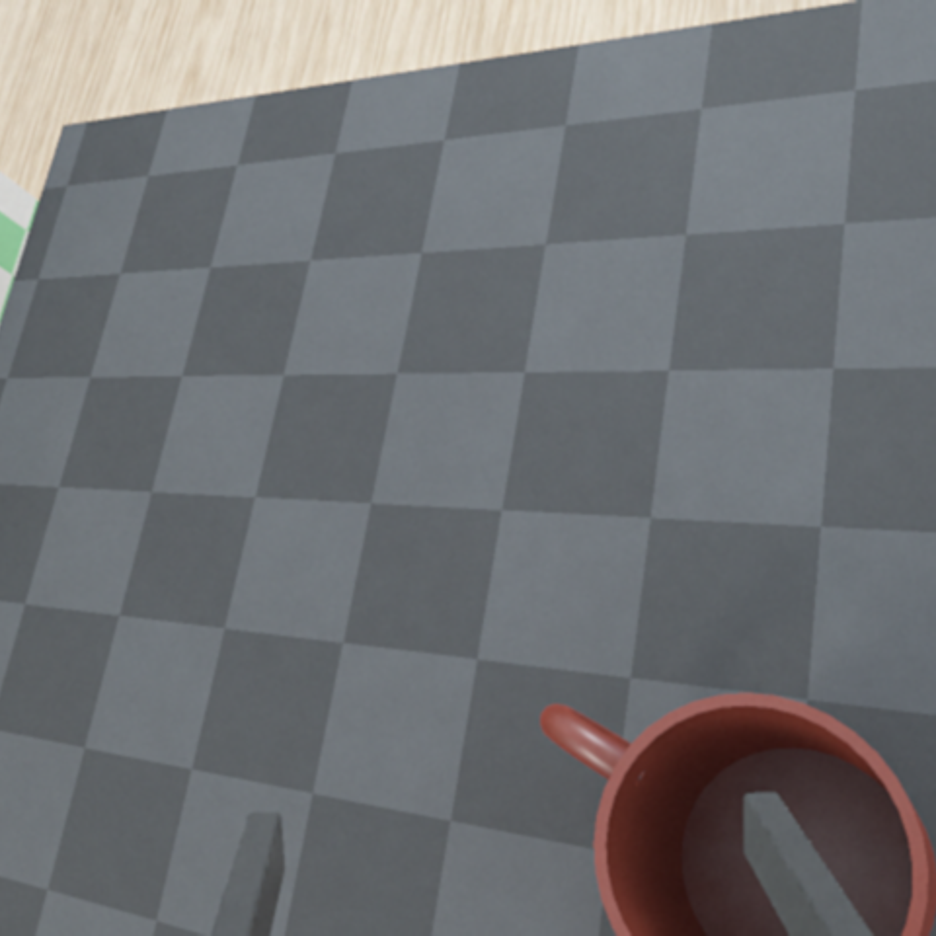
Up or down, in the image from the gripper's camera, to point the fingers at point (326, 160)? up
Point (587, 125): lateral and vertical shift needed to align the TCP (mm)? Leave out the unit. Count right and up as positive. 56, 142
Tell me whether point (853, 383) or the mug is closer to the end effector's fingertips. mug
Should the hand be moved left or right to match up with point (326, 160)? left
